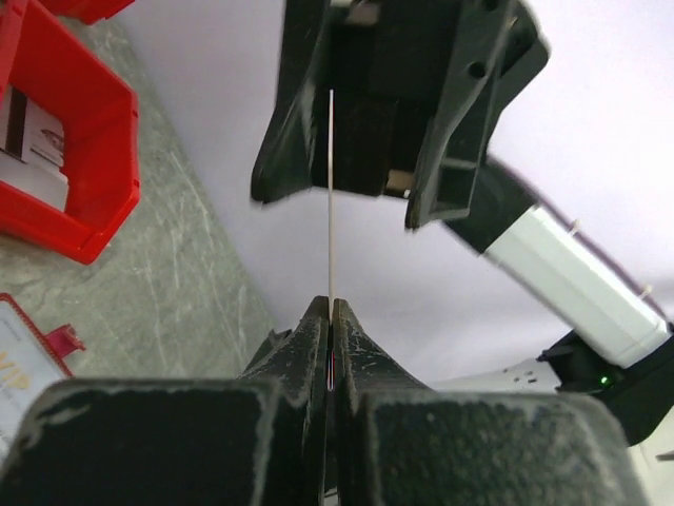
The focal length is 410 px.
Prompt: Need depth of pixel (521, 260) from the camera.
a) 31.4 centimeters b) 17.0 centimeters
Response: a

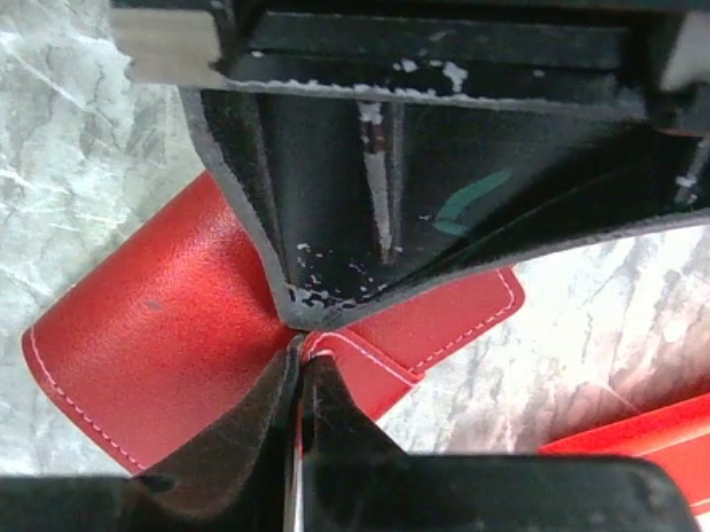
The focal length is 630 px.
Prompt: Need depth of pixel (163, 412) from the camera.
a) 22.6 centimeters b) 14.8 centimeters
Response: b

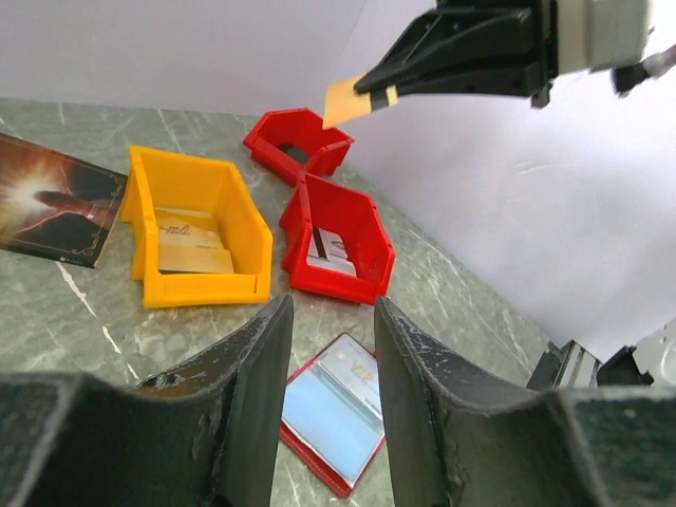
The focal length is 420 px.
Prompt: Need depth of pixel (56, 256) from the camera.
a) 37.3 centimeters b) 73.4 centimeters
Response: a

